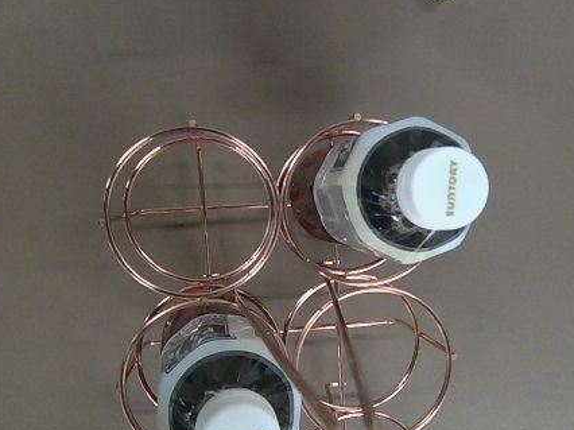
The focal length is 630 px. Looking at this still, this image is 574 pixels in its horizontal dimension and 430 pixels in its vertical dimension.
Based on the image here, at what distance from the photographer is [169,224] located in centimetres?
44.8

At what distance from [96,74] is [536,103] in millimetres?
311

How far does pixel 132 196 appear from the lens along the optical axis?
44.3 centimetres

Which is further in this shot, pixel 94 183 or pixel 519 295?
pixel 519 295

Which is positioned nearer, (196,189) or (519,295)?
(196,189)

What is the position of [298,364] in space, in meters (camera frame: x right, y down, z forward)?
(0.009, 0.113, 0.468)

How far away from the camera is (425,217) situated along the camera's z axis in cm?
25.1

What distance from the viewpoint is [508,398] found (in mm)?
485

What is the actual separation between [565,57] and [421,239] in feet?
0.873

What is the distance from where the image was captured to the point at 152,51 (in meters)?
0.433

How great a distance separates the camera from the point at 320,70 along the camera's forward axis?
0.443 metres

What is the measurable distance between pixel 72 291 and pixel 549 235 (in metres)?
0.355

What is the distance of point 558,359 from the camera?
0.485m

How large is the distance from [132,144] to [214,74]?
74 mm

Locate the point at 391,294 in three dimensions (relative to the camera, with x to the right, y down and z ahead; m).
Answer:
(0.079, 0.060, 0.467)

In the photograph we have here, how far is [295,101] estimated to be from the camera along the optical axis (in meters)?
0.444

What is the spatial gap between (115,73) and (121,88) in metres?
0.010

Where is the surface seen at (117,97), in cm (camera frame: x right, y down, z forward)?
(-11.3, -7.8, 43.5)

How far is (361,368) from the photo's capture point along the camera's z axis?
467mm

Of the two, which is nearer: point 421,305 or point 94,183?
point 94,183

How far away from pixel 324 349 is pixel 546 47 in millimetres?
275
